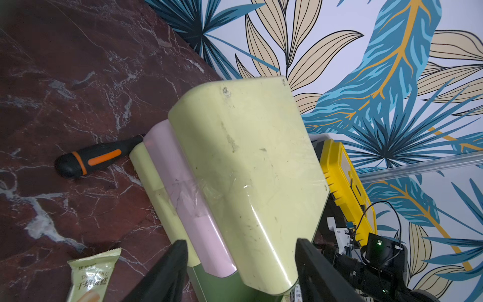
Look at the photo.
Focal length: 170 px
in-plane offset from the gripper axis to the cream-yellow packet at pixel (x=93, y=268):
19.1 cm left and 13.8 cm down
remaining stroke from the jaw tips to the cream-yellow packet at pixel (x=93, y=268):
6.7 cm
